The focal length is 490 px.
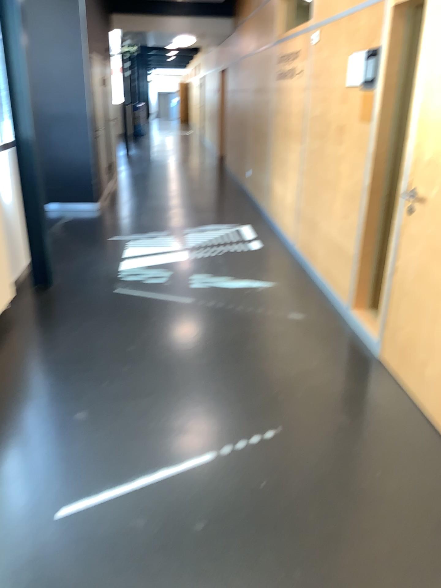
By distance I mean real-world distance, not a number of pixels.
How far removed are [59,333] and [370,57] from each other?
2677 millimetres

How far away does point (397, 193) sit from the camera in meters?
2.79

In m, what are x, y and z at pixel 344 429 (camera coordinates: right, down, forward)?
(0.61, 0.69, 2.39)

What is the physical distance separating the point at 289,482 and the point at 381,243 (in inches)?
75.0

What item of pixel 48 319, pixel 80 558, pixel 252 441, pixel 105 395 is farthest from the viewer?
pixel 48 319

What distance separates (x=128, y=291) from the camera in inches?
153

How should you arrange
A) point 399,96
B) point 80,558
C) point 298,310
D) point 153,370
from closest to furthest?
point 80,558
point 153,370
point 399,96
point 298,310

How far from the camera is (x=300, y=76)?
14.9 feet

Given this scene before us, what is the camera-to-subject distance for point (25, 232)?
3.74m

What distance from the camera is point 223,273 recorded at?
4.35 metres

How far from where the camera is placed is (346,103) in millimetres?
3643

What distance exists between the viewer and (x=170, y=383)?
2.73 meters

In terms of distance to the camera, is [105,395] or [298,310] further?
[298,310]

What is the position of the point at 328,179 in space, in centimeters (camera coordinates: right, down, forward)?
(88, -87, 395)

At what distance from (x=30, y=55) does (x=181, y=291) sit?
2.02 metres

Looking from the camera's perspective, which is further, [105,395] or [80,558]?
[105,395]

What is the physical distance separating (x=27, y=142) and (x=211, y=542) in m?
3.10

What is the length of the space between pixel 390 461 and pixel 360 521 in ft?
1.28

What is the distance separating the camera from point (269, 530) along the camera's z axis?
1830mm

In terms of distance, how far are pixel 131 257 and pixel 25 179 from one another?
1.33m

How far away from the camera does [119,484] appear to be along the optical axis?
2.02 m

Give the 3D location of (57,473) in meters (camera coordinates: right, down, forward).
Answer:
(-0.69, 0.79, 2.08)
